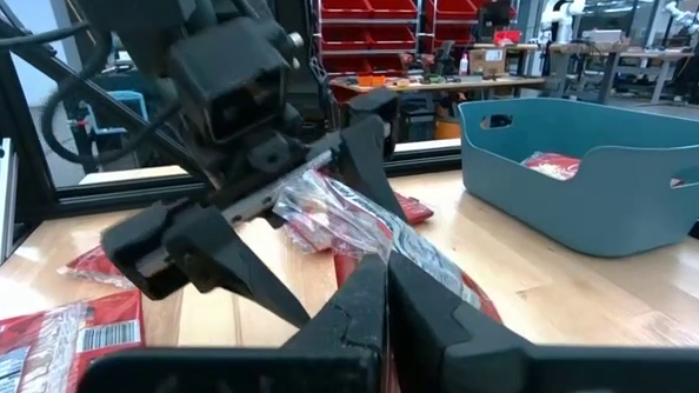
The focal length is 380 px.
### Compute the norm of the vector from the surface at (526, 179) to the surface at (603, 32). Roughly is fine. Write numbers in words.
Three hundred sixty-three centimetres

### How much distance separates the camera from the surface at (280, 277)? Roughly is fine. Write numbers in words.
Thirty-five centimetres

### Going by depth from the camera, is the surface at (603, 32) the nearer one relative to the surface at (652, 26)?
Yes

### the depth at the surface at (619, 278)? Roughly is fine. Write numbers in words.
Thirty-five centimetres

### What's the 3D distance the surface at (28, 318) to the surface at (406, 66)? Roughly is fine. Write numbers in words.
Three hundred thirty-six centimetres

### Where along the depth axis is the surface at (526, 179), counting from the camera? Roughly is fine. Write numbers in words.
Forty-two centimetres

### Along the viewing direction, how far away is the surface at (28, 318)? Roughly is fine. Write numbers in words.
Twenty-eight centimetres

### distance from camera to the surface at (406, 66)? Roughly is fine. Write numbers in words.
Three hundred thirty-two centimetres

